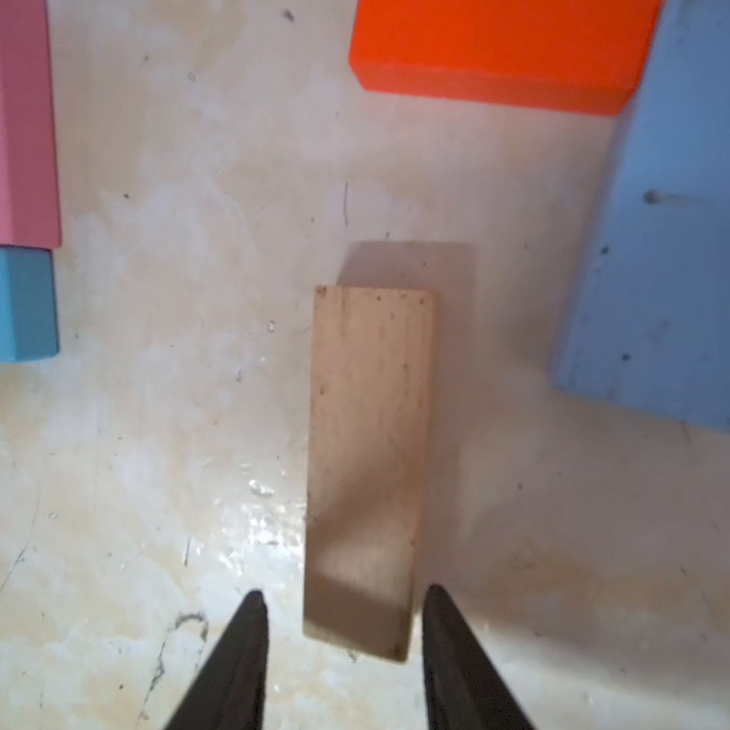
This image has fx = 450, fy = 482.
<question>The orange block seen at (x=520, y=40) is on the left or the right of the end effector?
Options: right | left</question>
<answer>right</answer>
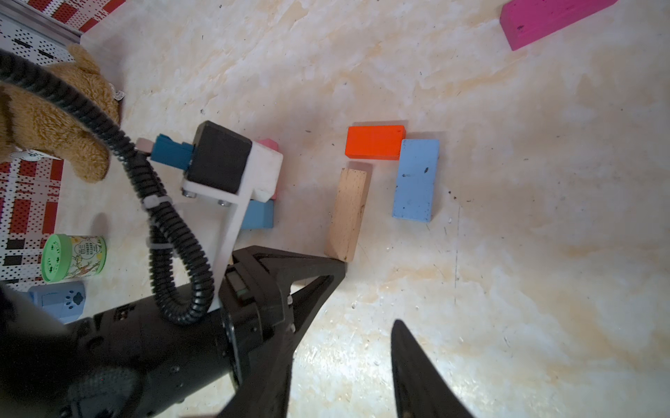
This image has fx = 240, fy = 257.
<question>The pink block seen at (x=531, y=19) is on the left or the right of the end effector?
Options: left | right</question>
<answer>right</answer>
